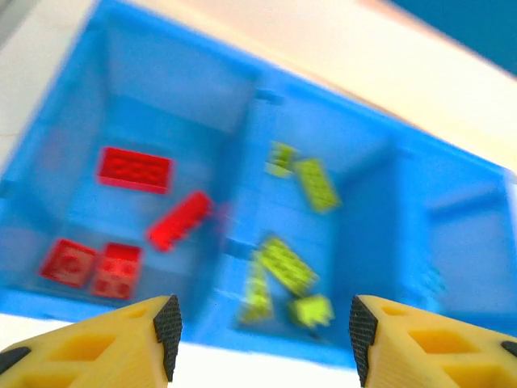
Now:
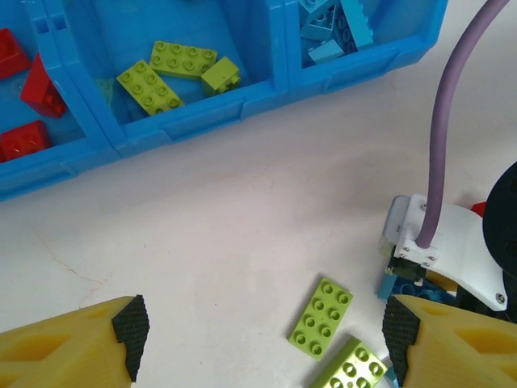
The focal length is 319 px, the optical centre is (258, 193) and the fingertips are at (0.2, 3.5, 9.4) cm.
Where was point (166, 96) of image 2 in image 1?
[259, 297]
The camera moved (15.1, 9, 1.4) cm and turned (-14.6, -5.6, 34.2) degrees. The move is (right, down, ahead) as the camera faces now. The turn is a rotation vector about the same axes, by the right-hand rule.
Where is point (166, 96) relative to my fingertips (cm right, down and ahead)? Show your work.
Same point in image 1: (259, 297)
Lens distortion: small
Corrected for the turn = (259, 297) rotated by (14.6, 5.6, -34.2) degrees = (321, 191)
Parallax in x = 321 − 166 = 155 px
Pixels from centre = 321 − 258 = 63 px
Depth = (focal length × move right − pixels from centre × move ahead) / parallax = (319 × 15.1 − 63 × 1.4) / 155 = (4816.9 − 88.2) / 155 = 4728.7 / 155 = 30.5 cm
Right of the camera = (x − centre x) × depth / focal length = (166 − 258) × 30.5 / 319 = -8.8 cm
Down from the camera = (y − centre y) × depth / focal length = (96 − 193) × 30.5 / 319 = -9.3 cm
Offset = (right, down, depth) − fingertips = (-8.8, -9.3, 30.5) − (0.2, 3.5, 9.4) = (-9.0, -12.8, 21.1) cm
Is that point where the fingertips would close? no
